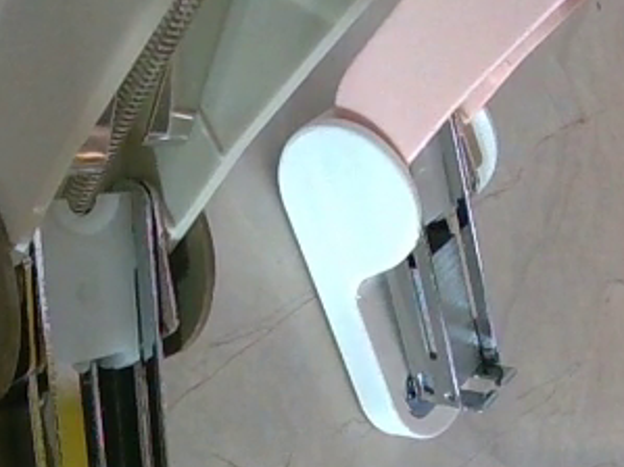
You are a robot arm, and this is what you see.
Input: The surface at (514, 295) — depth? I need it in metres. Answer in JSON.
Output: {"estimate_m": 0.192}
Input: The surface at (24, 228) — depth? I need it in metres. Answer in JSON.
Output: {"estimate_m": 0.076}
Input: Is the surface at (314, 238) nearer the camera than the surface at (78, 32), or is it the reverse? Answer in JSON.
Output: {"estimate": "surface at (78, 32)"}
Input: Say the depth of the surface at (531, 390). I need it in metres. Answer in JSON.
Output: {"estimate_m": 0.196}
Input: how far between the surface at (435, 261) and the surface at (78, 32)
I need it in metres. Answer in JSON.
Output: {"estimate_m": 0.086}
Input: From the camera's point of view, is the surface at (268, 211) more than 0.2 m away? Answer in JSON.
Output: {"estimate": false}
